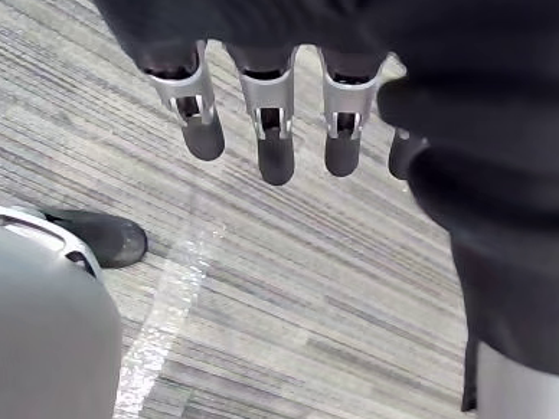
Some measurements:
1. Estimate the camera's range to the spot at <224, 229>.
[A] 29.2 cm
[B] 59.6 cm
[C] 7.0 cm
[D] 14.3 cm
B
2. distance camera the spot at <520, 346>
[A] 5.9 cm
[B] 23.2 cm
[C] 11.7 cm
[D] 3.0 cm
A
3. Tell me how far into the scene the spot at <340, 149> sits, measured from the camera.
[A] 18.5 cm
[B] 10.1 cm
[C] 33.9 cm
A
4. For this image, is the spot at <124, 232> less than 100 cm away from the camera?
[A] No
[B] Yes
B
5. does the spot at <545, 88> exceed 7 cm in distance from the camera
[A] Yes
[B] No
B
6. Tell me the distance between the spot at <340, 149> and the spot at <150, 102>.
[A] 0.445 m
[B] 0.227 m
A
